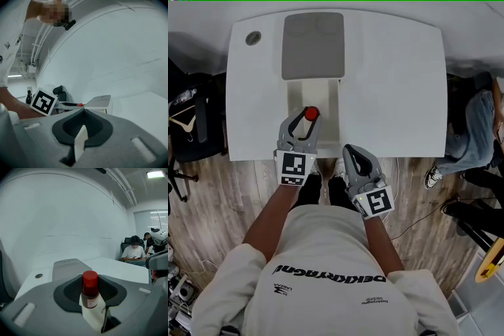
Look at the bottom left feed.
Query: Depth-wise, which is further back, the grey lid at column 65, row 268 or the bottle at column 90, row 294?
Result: The grey lid
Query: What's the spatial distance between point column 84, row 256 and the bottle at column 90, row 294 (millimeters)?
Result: Around 523 mm
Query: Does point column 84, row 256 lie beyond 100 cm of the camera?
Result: Nope
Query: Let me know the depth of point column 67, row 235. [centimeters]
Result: Around 48.8 cm
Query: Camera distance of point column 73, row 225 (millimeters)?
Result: Around 501 mm
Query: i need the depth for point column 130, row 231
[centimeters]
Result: Around 155.1 cm
